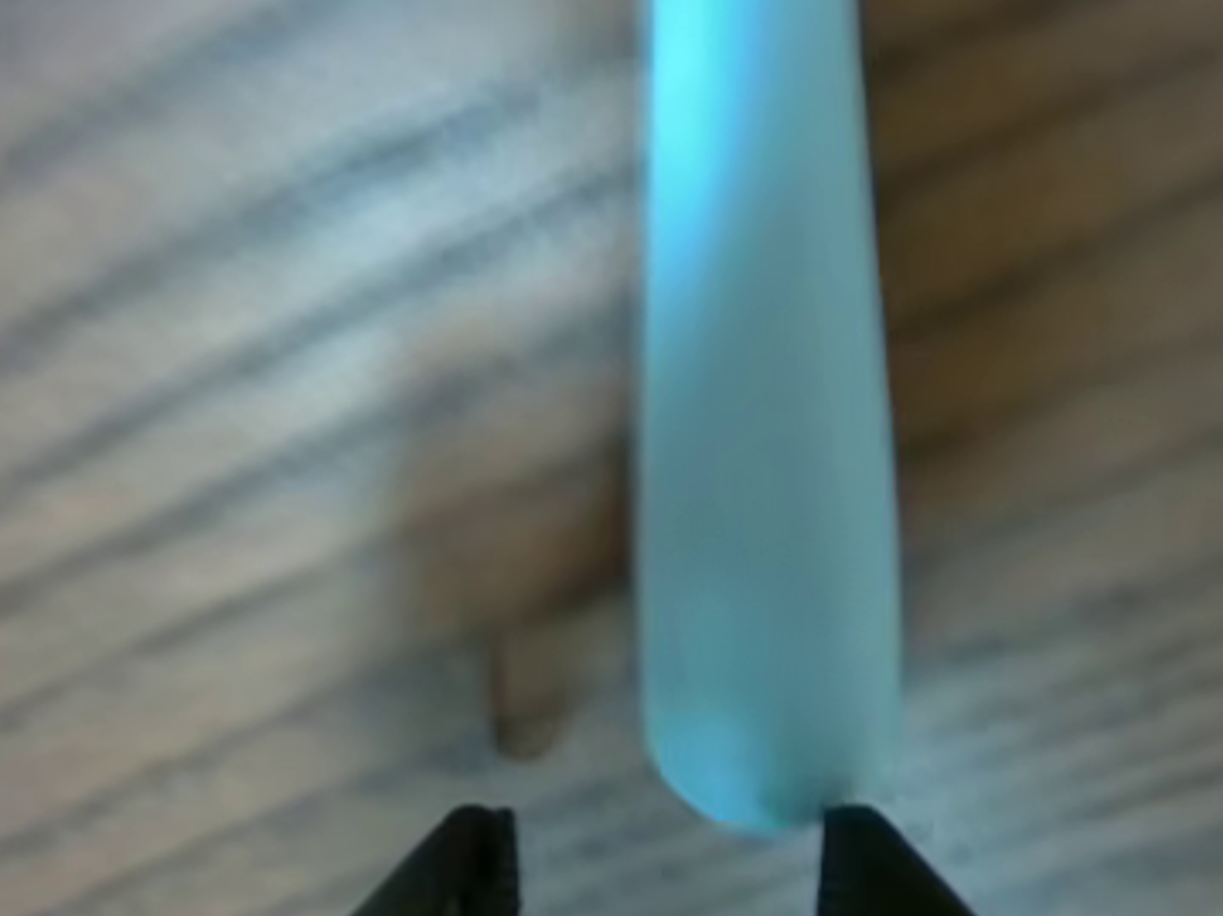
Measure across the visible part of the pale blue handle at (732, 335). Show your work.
Real size ≈ 1.8 cm
Edge pixels: (642, 335), (880, 335)
Apparent size = 880 - 642 = 238 px
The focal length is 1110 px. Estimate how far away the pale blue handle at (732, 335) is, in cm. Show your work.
Depth = focal length × real size / apparent size = 1110 × 1.8 / 238 = 8.4 cm
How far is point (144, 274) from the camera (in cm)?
8.8
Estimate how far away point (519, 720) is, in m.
0.102
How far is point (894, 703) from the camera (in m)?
0.098
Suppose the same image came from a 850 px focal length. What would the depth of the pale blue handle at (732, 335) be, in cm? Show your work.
Depth = focal length × real size / apparent size = 850 × 1.8 / 238 = 6.4 cm
